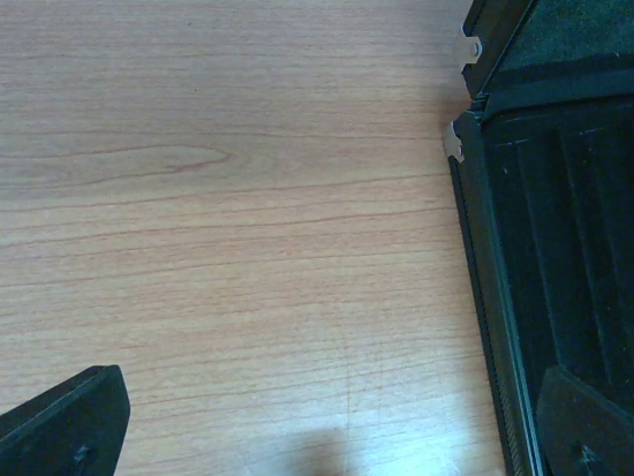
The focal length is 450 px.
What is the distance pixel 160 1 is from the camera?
0.757 ft

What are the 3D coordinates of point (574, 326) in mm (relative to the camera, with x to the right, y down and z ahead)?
(134, 46, 229)

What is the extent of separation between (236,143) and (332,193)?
55 millimetres

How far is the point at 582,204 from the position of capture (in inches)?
9.04

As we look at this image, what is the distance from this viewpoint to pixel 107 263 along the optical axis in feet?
0.717

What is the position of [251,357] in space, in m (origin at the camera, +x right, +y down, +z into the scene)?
(-0.032, 0.059, 0.223)

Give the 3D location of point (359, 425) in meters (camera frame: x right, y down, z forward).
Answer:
(0.021, 0.094, 0.226)

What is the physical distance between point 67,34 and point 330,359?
0.208m

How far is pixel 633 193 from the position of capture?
23.0cm

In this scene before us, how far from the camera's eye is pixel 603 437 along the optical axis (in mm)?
72

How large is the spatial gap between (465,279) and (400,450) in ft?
0.307

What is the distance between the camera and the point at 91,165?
22.1cm

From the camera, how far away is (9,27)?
0.221 meters

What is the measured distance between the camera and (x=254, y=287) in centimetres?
22.6

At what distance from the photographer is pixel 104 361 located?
215mm

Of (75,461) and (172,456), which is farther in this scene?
(172,456)

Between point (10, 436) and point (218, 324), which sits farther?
point (218, 324)

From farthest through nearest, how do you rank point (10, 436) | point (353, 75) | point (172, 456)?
point (353, 75)
point (172, 456)
point (10, 436)

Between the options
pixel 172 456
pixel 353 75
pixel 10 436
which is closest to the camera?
pixel 10 436

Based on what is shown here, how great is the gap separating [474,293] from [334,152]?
0.338ft

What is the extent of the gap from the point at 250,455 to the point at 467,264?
0.480ft
